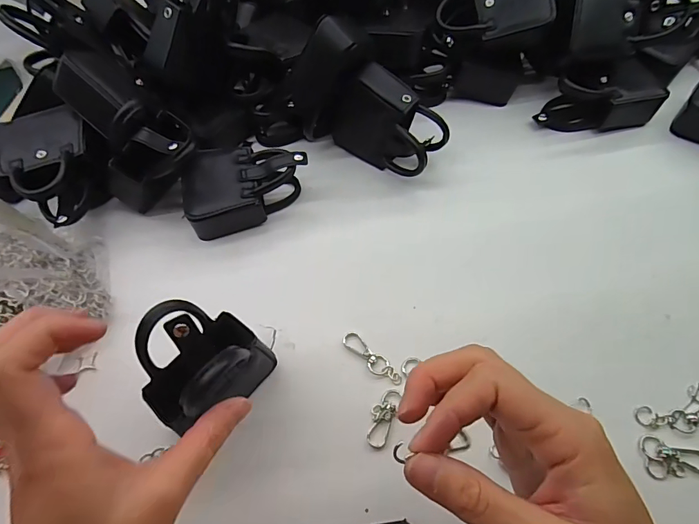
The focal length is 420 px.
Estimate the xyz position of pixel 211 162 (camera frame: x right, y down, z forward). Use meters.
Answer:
(-0.122, -0.088, 0.366)

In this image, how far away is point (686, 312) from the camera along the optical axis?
1.048 feet

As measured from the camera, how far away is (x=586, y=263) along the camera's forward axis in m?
0.359

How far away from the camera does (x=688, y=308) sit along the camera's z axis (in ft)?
1.053

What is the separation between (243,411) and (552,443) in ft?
0.476

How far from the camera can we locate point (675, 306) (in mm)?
323

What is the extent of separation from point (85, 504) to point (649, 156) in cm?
49.6

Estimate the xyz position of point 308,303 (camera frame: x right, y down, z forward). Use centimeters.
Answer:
(-3.5, 3.5, 34.9)

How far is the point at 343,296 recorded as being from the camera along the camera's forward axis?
1.177 feet

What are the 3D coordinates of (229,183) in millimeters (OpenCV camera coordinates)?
(-102, -67, 356)

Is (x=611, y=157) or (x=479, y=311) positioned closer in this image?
(x=479, y=311)

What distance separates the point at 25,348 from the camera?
0.531 ft

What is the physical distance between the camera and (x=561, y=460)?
16.2 cm

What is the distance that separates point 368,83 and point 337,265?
0.159 metres

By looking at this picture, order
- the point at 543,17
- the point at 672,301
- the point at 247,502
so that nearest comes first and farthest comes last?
the point at 247,502, the point at 672,301, the point at 543,17

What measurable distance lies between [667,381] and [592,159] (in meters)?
0.210

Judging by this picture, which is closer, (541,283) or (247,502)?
(247,502)

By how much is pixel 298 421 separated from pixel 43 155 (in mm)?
289

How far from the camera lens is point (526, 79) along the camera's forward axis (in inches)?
18.35

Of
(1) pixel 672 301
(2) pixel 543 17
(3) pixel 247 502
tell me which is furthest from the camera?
(2) pixel 543 17

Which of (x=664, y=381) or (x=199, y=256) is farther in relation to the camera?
(x=199, y=256)

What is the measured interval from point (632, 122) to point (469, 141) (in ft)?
0.527

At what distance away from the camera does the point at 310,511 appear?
0.279m
